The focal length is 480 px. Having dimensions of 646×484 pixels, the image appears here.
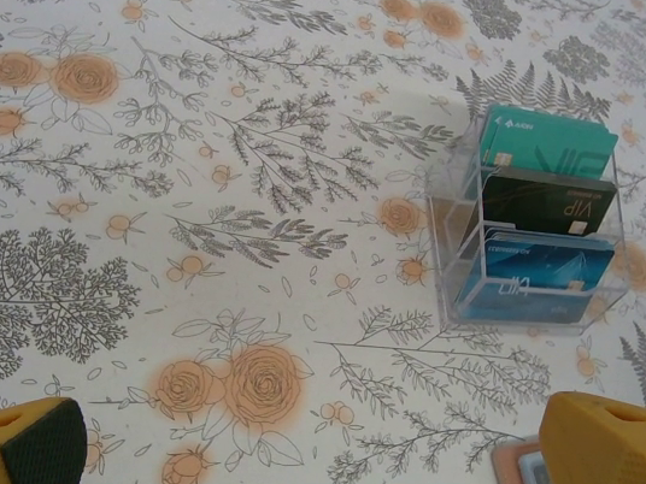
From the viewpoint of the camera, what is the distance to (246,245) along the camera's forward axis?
0.284 metres

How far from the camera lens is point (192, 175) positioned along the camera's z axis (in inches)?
11.43

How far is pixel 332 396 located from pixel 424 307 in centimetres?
8.3

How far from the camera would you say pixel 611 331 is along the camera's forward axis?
33.7 cm

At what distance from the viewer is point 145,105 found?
30.0cm

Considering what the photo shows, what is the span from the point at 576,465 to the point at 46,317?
0.790 feet

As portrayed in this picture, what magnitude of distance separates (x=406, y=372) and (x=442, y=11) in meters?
0.317

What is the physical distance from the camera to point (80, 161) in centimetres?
27.3

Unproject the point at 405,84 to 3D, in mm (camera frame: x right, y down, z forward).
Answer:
(64, -123, 372)

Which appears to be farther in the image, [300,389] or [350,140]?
[350,140]

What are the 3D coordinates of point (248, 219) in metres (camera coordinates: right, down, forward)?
(-0.046, -0.014, 0.290)

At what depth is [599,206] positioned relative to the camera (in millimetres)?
303

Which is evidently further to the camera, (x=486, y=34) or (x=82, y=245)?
(x=486, y=34)

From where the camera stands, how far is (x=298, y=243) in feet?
0.963

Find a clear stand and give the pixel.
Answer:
[451,254]

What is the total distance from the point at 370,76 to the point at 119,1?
0.189m

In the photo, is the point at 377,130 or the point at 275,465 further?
the point at 377,130

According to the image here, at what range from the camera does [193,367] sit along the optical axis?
24.8 cm
